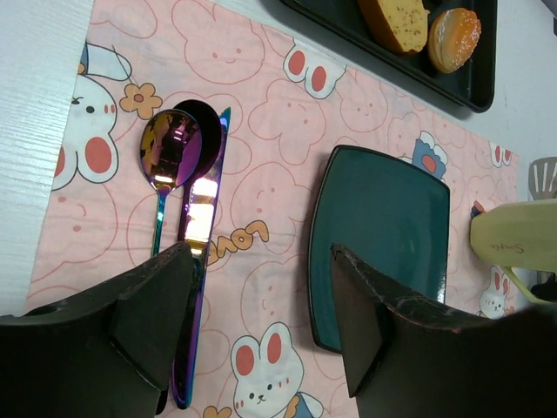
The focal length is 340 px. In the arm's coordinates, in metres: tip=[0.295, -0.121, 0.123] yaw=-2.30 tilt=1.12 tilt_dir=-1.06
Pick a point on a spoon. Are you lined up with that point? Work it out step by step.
Spoon: pixel (171, 138)
Spot straight below the gripper: (181, 252)
Gap right in the image ≈ -0.020 m
Gap up in the image ≈ 0.069 m
Image right, in the arm's axes = (cos(yaw), sin(yaw)) = (cos(-2.30), sin(-2.30)) = (-0.666, -0.746)
Image up, in the arm's axes = (-sin(yaw), cos(yaw)) = (0.746, -0.666)
Move = gap right · image right + gap up · image up = -0.020 · (-0.666, -0.746) + 0.069 · (0.746, -0.666) = (0.065, -0.031) m
Target = tip + move = (0.295, -0.121) + (0.065, -0.031) = (0.360, -0.152) m
Distance to move = √(0.065² + (-0.031)²) = 0.072 m
Lined up (within 0.02 m)? 0.072 ≥ 0.02, so no
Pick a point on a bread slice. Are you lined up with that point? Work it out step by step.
Bread slice: pixel (397, 22)
Spot straight below the gripper: (181, 252)
Gap right in the image ≈ 0.196 m
Gap up in the image ≈ 0.230 m
Image right, in the arm's axes = (cos(yaw), sin(yaw)) = (cos(-2.30), sin(-2.30)) = (-0.666, -0.746)
Image up, in the arm's axes = (-sin(yaw), cos(yaw)) = (0.746, -0.666)
Move = gap right · image right + gap up · image up = 0.196 · (-0.666, -0.746) + 0.230 · (0.746, -0.666) = (0.041, -0.299) m
Target = tip + move = (0.295, -0.121) + (0.041, -0.299) = (0.336, -0.420) m
Distance to move = √(0.041² + (-0.299)²) = 0.302 m
Lined up (within 0.02 m)? 0.302 ≥ 0.02, so no
